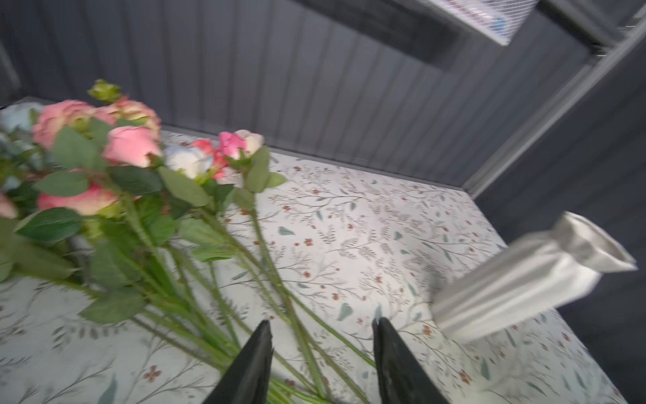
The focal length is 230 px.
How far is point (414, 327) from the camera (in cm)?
37.7
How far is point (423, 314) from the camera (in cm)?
39.9
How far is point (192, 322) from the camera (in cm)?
26.4
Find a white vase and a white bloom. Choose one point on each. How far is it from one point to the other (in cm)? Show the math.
White vase: pixel (550, 267), depth: about 26.5 cm
White bloom: pixel (189, 160), depth: about 33.3 cm
Gap in the image plane: about 48.0 cm
Depth gap = 33.3 - 26.5 = 6.8 cm
Total distance = sqrt(gap in the image plane^2 + depth gap^2) = sqrt(48.0^2 + 6.8^2) = 48.5 cm
